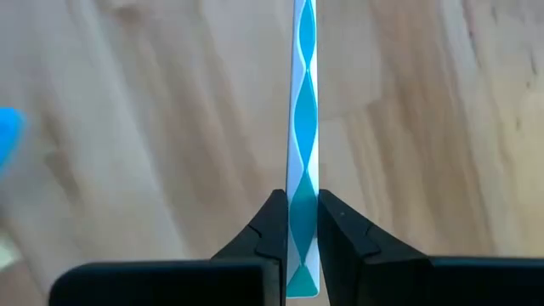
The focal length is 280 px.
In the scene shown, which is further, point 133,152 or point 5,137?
point 133,152

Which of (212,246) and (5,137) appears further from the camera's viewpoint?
(212,246)

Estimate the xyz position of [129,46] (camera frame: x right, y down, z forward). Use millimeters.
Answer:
(-79, -58, 147)

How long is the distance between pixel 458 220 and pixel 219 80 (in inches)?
5.89

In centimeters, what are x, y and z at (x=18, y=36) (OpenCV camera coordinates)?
(-14.2, -6.5, 14.9)

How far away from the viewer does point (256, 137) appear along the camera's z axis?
0.149 metres

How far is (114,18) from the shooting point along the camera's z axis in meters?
0.146

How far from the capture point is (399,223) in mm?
150

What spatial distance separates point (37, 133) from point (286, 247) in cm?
16.4

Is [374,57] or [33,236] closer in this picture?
[374,57]

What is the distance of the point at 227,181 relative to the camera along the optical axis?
0.153 m

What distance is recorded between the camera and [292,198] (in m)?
0.095

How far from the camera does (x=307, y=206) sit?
94 mm

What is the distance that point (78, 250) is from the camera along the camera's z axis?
0.529ft

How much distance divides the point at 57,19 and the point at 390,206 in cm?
20.8

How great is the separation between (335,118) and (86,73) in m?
0.139

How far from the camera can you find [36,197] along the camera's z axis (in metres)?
0.159
